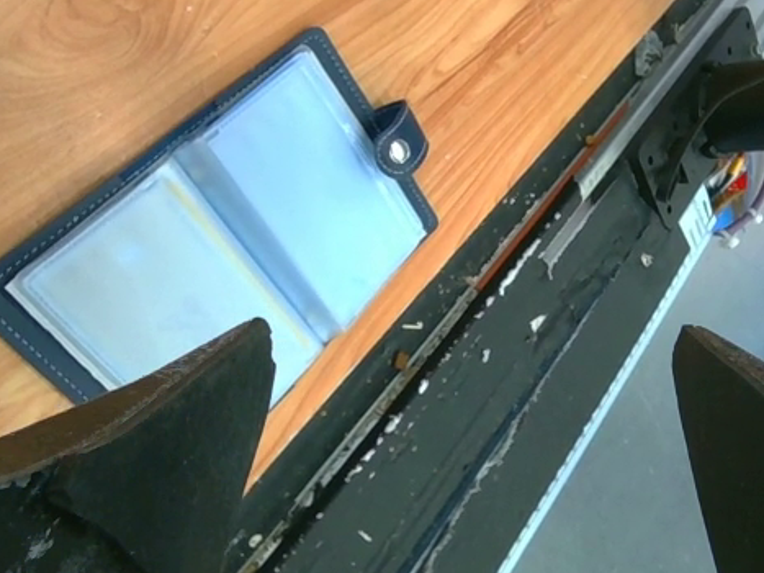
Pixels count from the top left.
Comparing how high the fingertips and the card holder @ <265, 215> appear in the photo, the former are lower.
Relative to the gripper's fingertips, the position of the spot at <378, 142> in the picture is higher.
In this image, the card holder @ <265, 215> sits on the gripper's left.
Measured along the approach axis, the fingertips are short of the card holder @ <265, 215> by 4 in.
